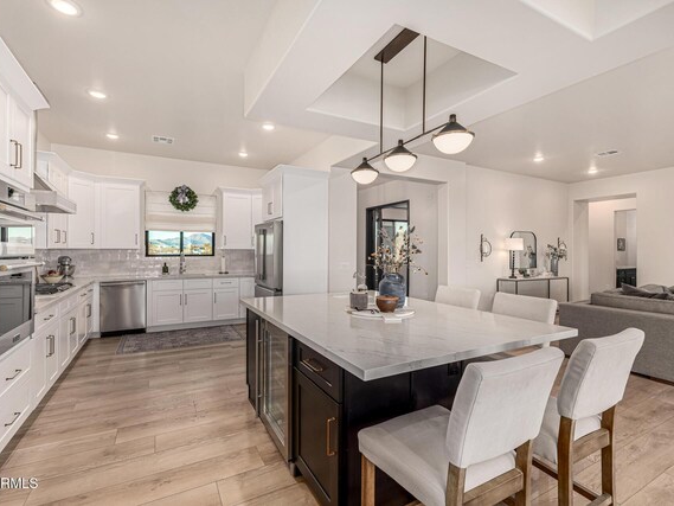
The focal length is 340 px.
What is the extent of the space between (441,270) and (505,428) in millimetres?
4471

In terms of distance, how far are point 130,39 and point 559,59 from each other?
3026 millimetres

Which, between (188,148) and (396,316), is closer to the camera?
(396,316)

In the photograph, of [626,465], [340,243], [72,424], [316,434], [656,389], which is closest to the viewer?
[316,434]

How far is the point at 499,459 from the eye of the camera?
125 centimetres

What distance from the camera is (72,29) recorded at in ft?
8.19

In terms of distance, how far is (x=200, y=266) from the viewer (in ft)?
20.4

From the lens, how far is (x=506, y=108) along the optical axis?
112 inches

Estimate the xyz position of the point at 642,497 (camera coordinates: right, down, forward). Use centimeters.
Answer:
(163, 130, 186)

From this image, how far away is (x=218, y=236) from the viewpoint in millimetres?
6201

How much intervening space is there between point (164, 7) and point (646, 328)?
16.7ft

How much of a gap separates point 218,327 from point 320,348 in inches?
184

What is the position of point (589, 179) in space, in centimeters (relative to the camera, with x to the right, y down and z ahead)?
(505, -147, 695)

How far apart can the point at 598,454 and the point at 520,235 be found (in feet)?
16.7

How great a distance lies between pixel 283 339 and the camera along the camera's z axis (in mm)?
2084

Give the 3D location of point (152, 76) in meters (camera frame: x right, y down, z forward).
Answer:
(-1.72, -1.64, 3.17)

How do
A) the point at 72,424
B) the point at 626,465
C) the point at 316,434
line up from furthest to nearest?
the point at 72,424, the point at 626,465, the point at 316,434

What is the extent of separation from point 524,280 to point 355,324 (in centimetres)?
534

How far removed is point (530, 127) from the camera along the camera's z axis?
4139 millimetres

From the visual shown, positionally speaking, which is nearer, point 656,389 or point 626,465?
point 626,465

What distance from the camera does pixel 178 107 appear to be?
151 inches

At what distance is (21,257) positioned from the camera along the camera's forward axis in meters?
2.25

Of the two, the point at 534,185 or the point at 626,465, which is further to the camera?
the point at 534,185
